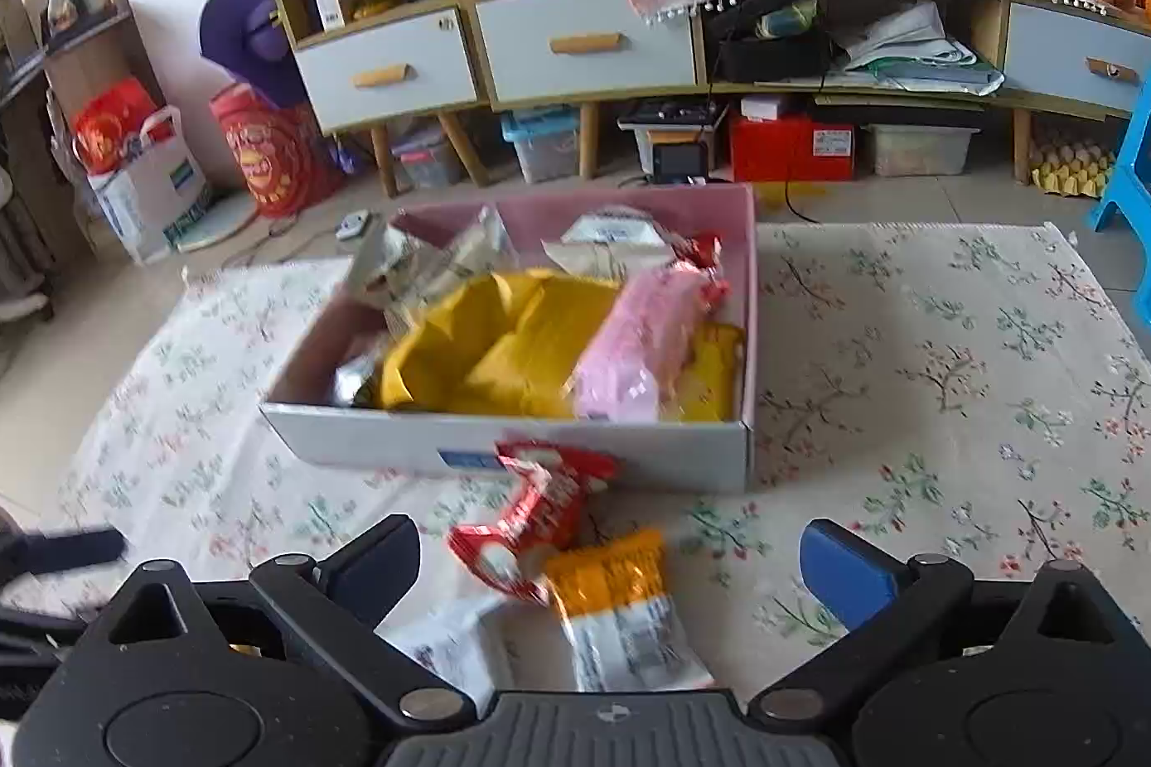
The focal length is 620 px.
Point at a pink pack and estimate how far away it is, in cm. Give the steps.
Location: (639, 343)
Opposite edges: (602, 322), (686, 363)
Size in the image = √((686 − 602)² + (363 − 322)²) = 93 px
Physical size ≈ 4.2 cm
Depth = focal length × physical size / size in the image = 620 × 4.2 / 93 = 28.0 cm
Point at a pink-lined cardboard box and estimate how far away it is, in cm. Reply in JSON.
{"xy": [689, 455], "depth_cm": 25.1}
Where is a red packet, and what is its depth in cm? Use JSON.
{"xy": [544, 508], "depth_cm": 24.3}
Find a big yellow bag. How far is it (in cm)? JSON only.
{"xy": [498, 347], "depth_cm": 29.6}
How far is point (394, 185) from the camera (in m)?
1.254
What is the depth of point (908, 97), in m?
0.907
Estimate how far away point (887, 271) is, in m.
0.367
